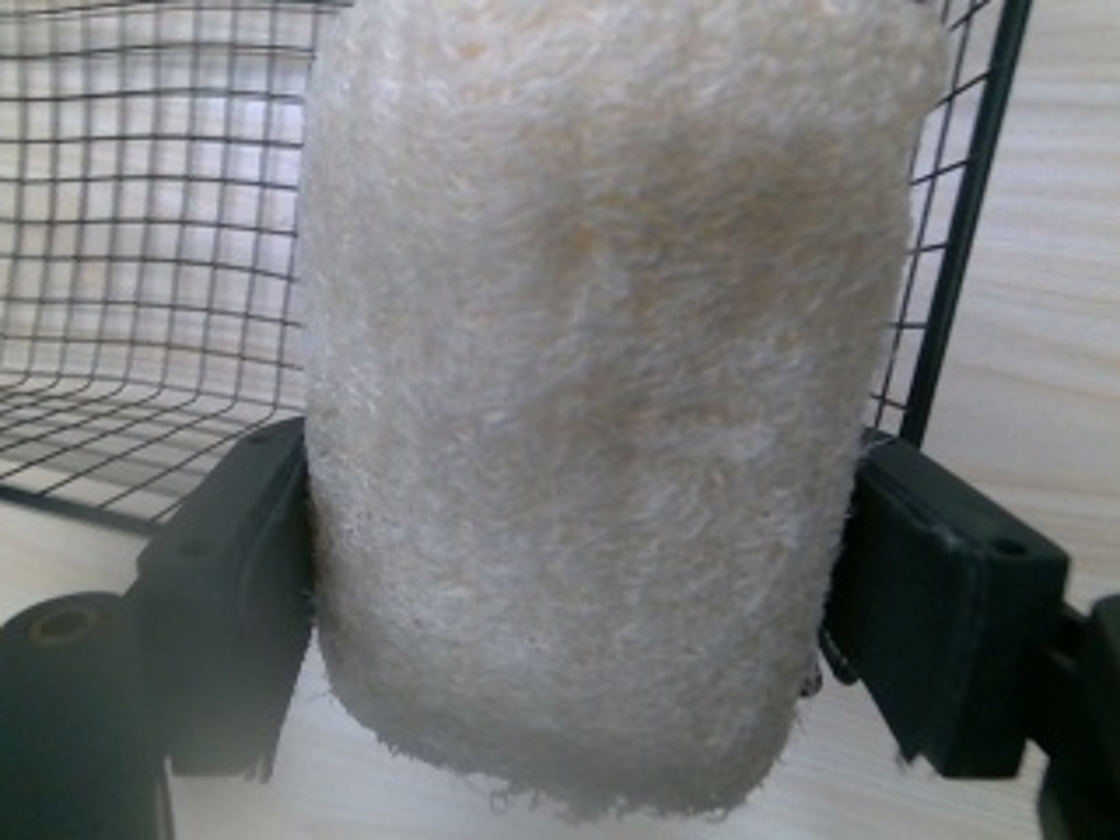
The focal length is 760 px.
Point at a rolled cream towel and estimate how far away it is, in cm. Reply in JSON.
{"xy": [593, 404], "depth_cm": 6.4}
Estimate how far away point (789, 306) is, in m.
0.062
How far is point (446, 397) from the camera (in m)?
0.066
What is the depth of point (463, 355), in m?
0.064
